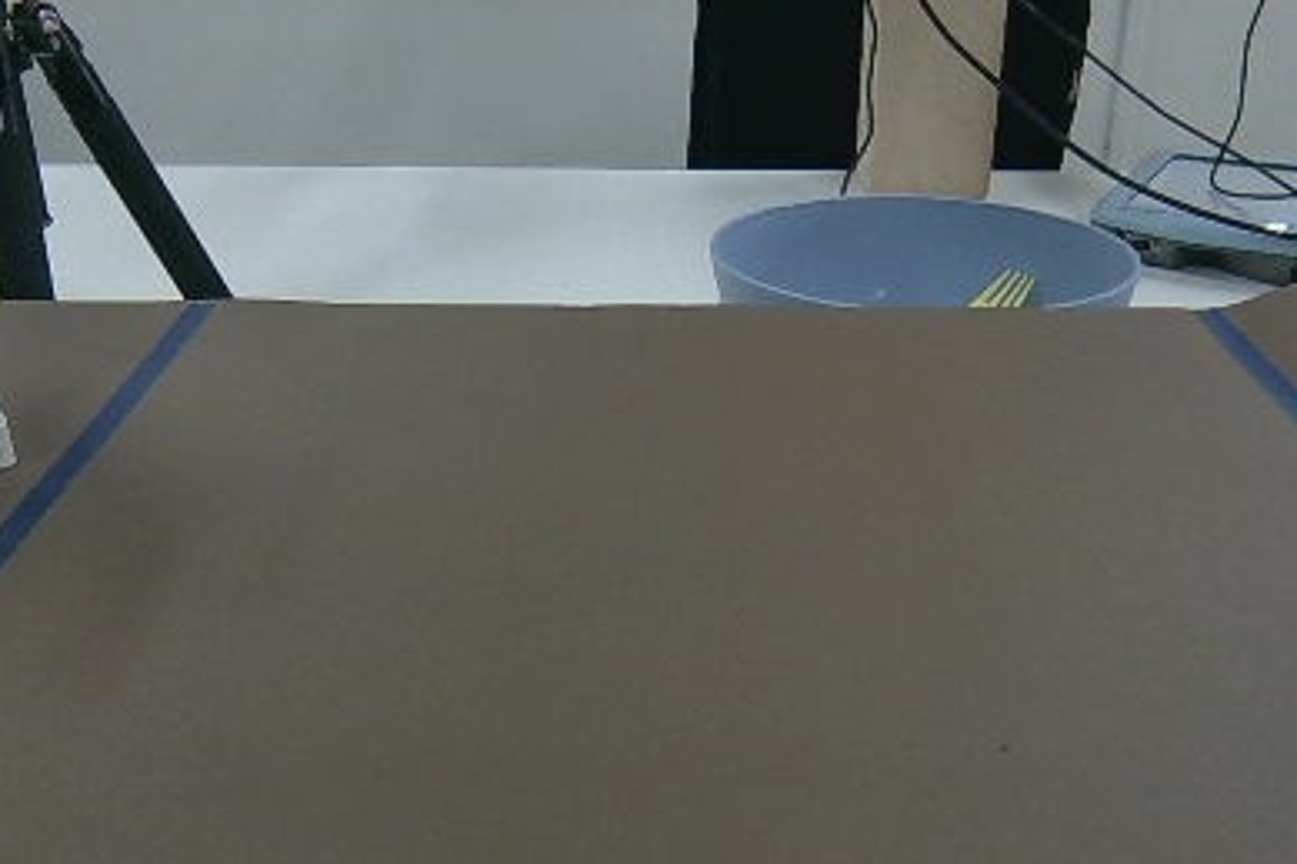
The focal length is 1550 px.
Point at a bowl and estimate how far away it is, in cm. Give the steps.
Pixel: (888, 251)
Edge pixels: (711, 250), (1128, 250)
Apparent size = 1128 - 711 = 417 px
Physical size ≈ 19.7 cm
Depth = focal length × physical size / apparent size = 1550 × 19.7 / 417 = 73.2 cm
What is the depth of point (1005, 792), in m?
0.335
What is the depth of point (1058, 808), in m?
0.329
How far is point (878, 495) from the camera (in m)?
0.465
